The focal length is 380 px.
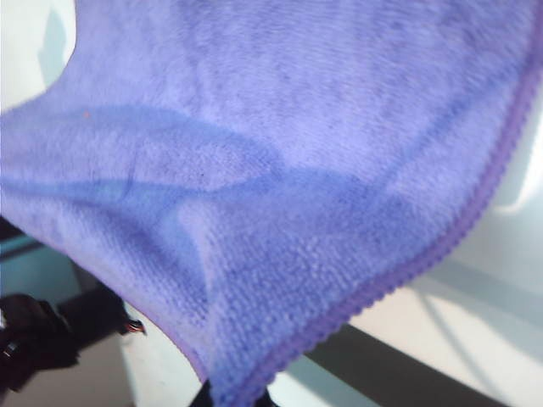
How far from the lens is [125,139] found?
204mm

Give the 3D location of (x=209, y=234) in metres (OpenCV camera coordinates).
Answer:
(-0.022, 0.011, 0.130)

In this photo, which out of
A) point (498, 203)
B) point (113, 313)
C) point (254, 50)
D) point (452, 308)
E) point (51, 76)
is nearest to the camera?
point (498, 203)

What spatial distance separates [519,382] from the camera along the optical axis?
0.125 metres

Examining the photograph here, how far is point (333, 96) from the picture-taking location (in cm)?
13.7

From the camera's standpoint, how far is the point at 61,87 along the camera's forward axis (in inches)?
11.85

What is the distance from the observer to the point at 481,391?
5.38 inches

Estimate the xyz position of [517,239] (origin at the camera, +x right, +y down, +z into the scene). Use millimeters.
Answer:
(70, 11, 112)

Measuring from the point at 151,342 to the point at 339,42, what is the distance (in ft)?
1.245

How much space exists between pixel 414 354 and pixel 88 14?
0.279m

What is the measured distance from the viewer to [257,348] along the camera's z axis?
0.090 metres

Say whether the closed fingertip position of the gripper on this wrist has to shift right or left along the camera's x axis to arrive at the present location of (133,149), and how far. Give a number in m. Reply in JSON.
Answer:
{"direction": "left", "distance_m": 0.065}

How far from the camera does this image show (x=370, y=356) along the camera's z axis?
0.579 ft

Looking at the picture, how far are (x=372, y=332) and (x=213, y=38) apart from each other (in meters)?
0.148

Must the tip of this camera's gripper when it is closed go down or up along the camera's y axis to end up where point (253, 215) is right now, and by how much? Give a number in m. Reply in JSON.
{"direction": "up", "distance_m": 0.032}

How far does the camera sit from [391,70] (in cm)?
11.9

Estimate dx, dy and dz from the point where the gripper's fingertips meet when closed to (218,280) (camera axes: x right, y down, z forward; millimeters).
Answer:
(-8, -15, 16)

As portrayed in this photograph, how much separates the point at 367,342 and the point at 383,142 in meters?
0.096

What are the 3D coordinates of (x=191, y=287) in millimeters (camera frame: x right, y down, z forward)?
(-26, 26, 120)

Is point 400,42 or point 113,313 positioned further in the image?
point 113,313

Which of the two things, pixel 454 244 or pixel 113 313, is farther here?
pixel 113 313

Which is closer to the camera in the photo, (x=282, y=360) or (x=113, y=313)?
(x=282, y=360)

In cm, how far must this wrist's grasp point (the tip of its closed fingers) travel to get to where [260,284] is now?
1.8

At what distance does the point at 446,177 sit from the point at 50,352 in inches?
16.53

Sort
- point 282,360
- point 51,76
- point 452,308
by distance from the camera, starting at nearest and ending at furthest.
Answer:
point 282,360, point 452,308, point 51,76

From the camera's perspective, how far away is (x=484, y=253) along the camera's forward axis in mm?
120

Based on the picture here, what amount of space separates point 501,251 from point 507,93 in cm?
4.7
